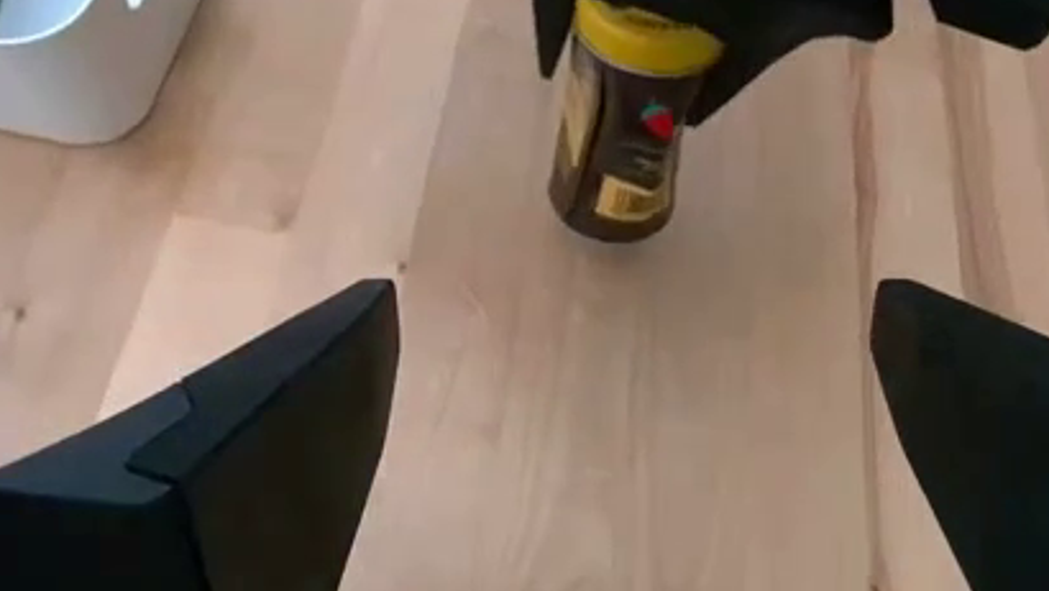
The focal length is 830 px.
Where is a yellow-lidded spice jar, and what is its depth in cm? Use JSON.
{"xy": [623, 136], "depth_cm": 26.4}
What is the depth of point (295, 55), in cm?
36.4
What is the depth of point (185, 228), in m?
0.322
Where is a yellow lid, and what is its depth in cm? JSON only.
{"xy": [633, 42], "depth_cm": 23.3}
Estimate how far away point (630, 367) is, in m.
0.321
